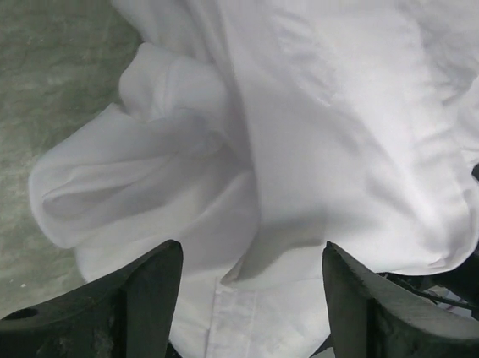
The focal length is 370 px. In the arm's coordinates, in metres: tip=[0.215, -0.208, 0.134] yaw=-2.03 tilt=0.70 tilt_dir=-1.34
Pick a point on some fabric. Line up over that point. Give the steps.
Fabric: pixel (300, 131)
Spot straight below the gripper: (194, 195)
Offset right in the image ≈ 0.049 m
Offset up in the image ≈ 0.034 m
Image right, in the arm's axes = (cos(yaw), sin(yaw)) = (cos(-2.03), sin(-2.03)) = (-0.443, -0.896)
Image up, in the arm's axes = (-sin(yaw), cos(yaw)) = (0.896, -0.443)
Move = offset right × image right + offset up × image up = 0.049 × (-0.443, -0.896) + 0.034 × (0.896, -0.443) = (0.009, -0.059) m
Goal = tip + move = (0.215, -0.208) + (0.009, -0.059) = (0.224, -0.267) m
Distance to move = √(0.009² + (-0.059)²) = 0.060 m
Lined up to begin with (within 0.02 m)? 0.060 ≥ 0.02, so no
